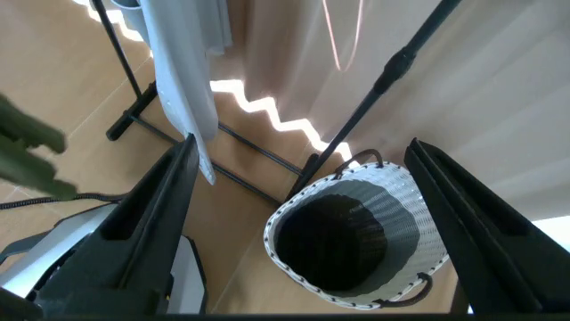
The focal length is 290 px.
What's the depth to the point at [121, 90]? Round it. Reply in plain English.
Estimated at 45 inches.

Is the point at [379, 39] more than 50 inches from where the picture was taken?
nope

Checking: how far is the point at [379, 39] from the point at [121, 90]? Round it. Reply in plain English.
They're about 38 inches apart.

The point at [225, 49] vs the point at [110, 237]: how much deeper into the scene is the first? Round it. Reply in plain English.
It's 36 inches deeper.

For this image, determine the depth of the point at [223, 71]. Round it. Reply in plain English.
The point at [223, 71] sits about 46 inches away.

The point at [382, 14] is how far from the camera? Round it. Reply in plain English.
Approximately 26 inches.

For this image, determine the depth of the point at [557, 226]. Round it. Reply in plain English.
Estimated at 36 inches.

